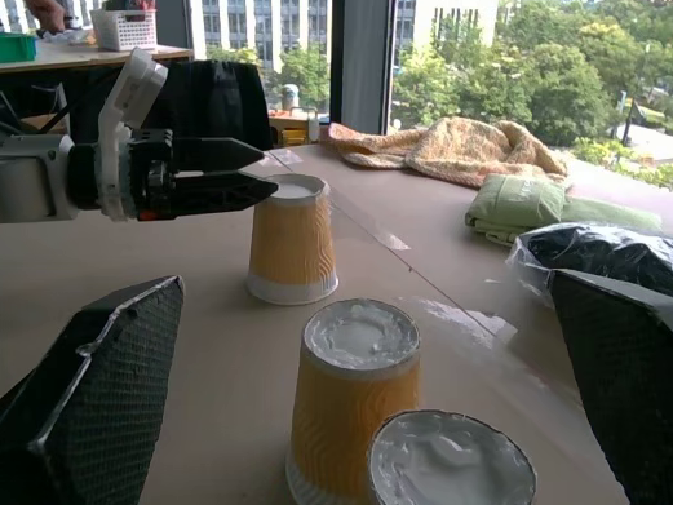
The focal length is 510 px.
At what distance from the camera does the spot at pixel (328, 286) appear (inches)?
15.9
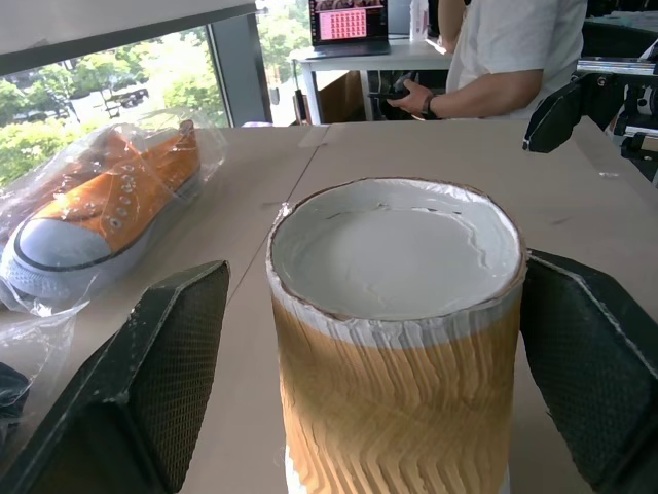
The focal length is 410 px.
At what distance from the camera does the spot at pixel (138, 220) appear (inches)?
14.6
